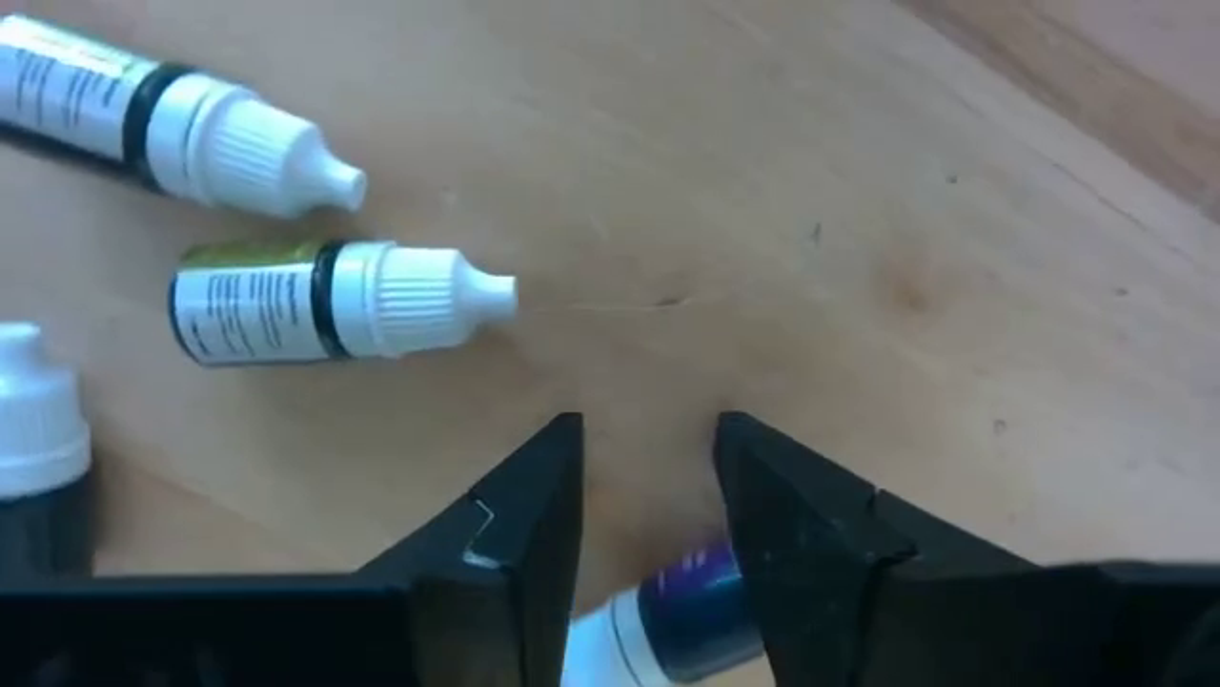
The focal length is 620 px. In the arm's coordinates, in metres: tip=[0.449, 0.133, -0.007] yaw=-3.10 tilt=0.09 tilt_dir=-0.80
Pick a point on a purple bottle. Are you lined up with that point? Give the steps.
Purple bottle: pixel (668, 636)
Where the gripper would land: (667, 448)
Offset right in the picture ~ 0.000 m
Offset up in the picture ~ -0.025 m
Picture right, in the arm's axes = (cos(yaw), sin(yaw)) = (cos(-3.10), sin(-3.10)) = (-0.999, -0.042)
Picture up, in the arm's axes = (-sin(yaw), cos(yaw)) = (0.042, -0.999)
Move = offset right * picture right + offset up * picture up = 0.000 * (-0.999, -0.042) + (-0.025) * (0.042, -0.999) = (-0.001, 0.025) m
New position = tip + move = (0.449, 0.133) + (-0.001, 0.025) = (0.448, 0.158) m
Length of the move = sqrt((-0.001)**2 + 0.025**2) = 0.025 m
Lined up (within 0.02 m)? 0.025 >= 0.02, so no
